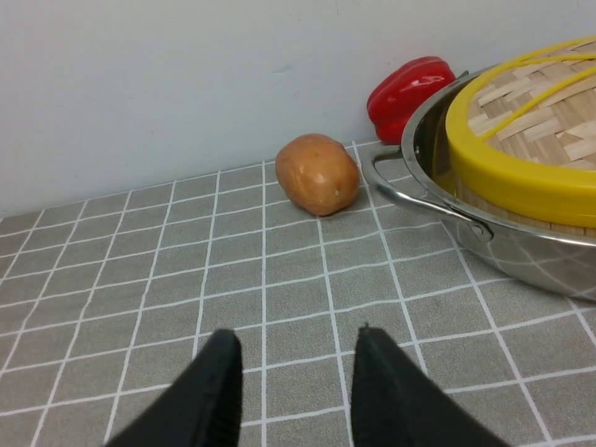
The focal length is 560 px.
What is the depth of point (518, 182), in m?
0.29
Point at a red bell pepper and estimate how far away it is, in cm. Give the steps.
Location: (413, 82)
Edge pixels: (375, 130), (437, 57)
Size in the image = sqrt((437 - 375)**2 + (130 - 57)**2) = 96 px
Real size ~ 8.2 cm
Depth = focal length * real size / size in the image = 560 * 8.2 / 96 = 47.8 cm
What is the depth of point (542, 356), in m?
0.30
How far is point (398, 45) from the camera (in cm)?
51.7
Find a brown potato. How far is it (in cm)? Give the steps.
Location: (314, 163)
Edge pixels: (294, 139), (341, 209)
Size in the image = sqrt((341 - 294)**2 + (209 - 139)**2) = 84 px
Real size ~ 7.2 cm
Depth = focal length * real size / size in the image = 560 * 7.2 / 84 = 48.0 cm
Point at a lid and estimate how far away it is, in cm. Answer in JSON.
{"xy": [562, 121], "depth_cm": 30.7}
